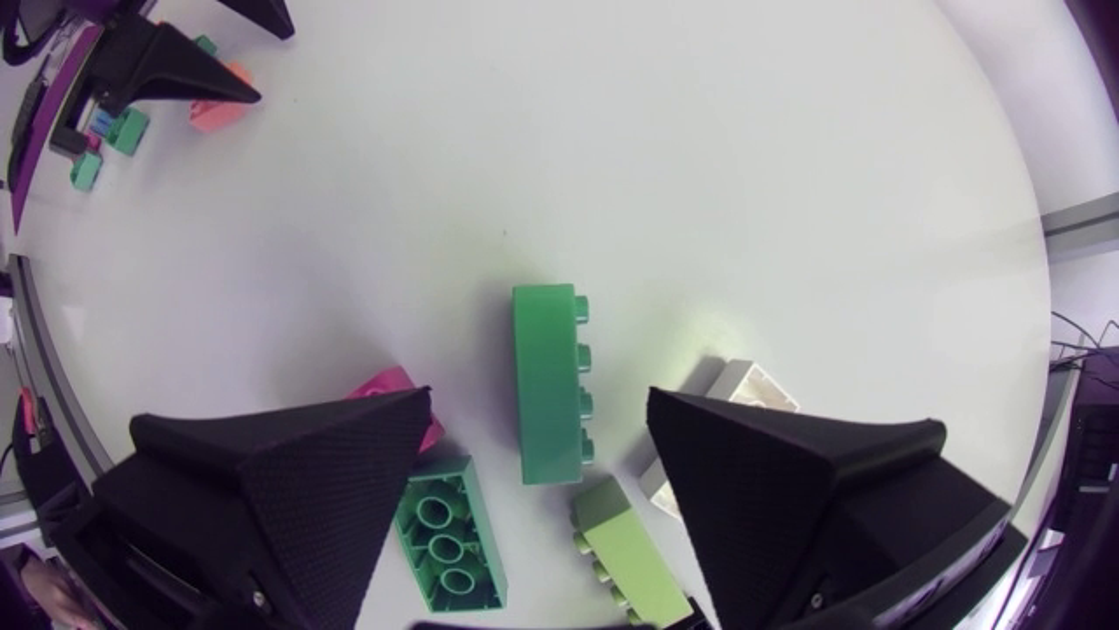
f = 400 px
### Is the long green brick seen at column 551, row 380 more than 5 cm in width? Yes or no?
no

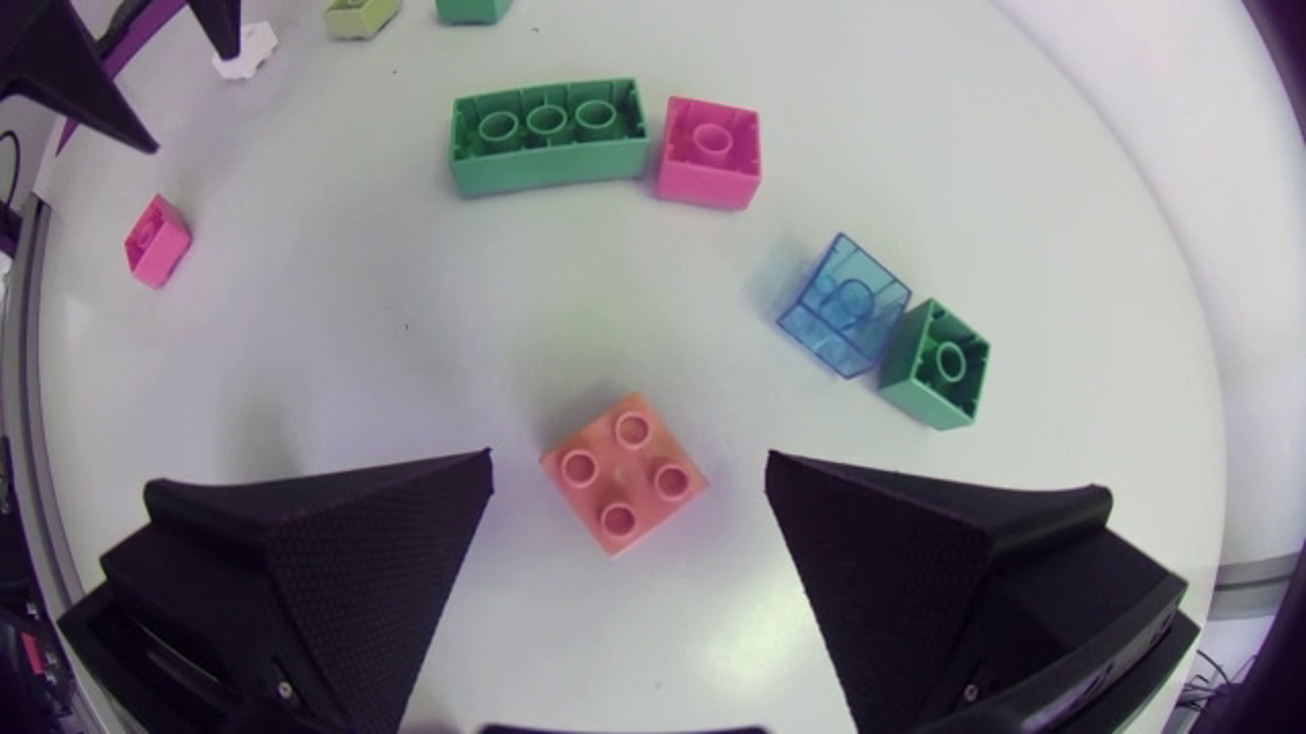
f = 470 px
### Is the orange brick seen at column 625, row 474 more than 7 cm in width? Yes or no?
no

